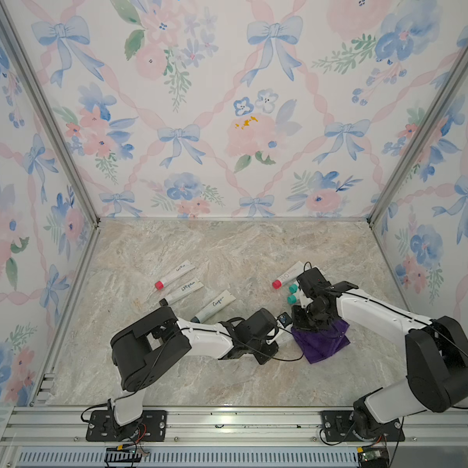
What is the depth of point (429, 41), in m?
0.771
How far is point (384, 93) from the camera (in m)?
0.872
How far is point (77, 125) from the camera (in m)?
0.948
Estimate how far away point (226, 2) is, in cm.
72.3
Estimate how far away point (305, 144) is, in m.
1.007
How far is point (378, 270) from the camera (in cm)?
107.2
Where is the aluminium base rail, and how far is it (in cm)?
(295, 433), 75.6 cm
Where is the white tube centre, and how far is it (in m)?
(226, 298), 0.989 m
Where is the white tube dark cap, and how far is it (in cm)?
(190, 287), 101.3 cm
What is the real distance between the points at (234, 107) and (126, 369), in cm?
79.7
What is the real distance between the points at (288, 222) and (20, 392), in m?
1.077
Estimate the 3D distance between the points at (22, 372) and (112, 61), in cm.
90.4
